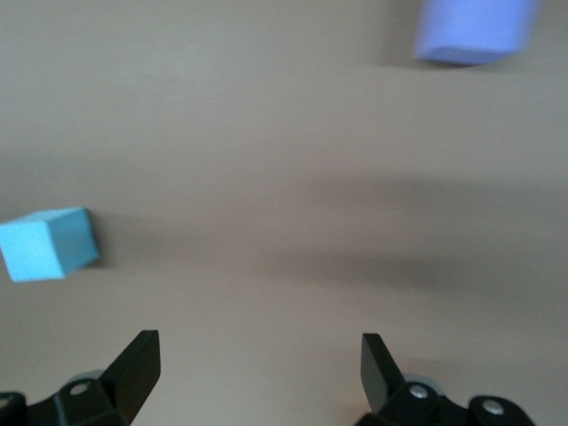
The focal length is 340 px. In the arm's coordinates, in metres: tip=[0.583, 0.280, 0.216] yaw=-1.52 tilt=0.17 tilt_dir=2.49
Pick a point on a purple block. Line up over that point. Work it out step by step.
Purple block: pixel (475, 31)
Spot straight below the gripper: (295, 221)
Offset right in the image ≈ 0.142 m
Offset up in the image ≈ 0.167 m
Image right, in the arm's axes = (cos(yaw), sin(yaw)) = (cos(-1.52), sin(-1.52)) = (0.051, -0.999)
Image up, in the arm's axes = (-sin(yaw), cos(yaw)) = (0.999, 0.051)
Move = offset right × image right + offset up × image up = 0.142 × (0.051, -0.999) + 0.167 × (0.999, 0.051) = (0.174, -0.133) m
New position = tip + move = (0.583, 0.280) + (0.174, -0.133) = (0.757, 0.147) m
Distance to move = √(0.174² + (-0.133)²) = 0.219 m
Already lined up (within 0.02 m)? 0.219 ≥ 0.02, so no
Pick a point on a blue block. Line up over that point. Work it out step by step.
Blue block: pixel (49, 244)
Spot straight below the gripper: (295, 221)
Offset right in the image ≈ -0.247 m
Offset up in the image ≈ -0.012 m
Image right, in the arm's axes = (cos(yaw), sin(yaw)) = (cos(-1.52), sin(-1.52)) = (0.051, -0.999)
Image up, in the arm's axes = (-sin(yaw), cos(yaw)) = (0.999, 0.051)
Move = offset right × image right + offset up × image up = -0.247 × (0.051, -0.999) + (-0.012) × (0.999, 0.051) = (-0.025, 0.246) m
New position = tip + move = (0.583, 0.280) + (-0.025, 0.246) = (0.558, 0.526) m
Distance to move = √((-0.025)² + 0.246²) = 0.247 m
Already lined up (within 0.02 m)? 0.247 ≥ 0.02, so no
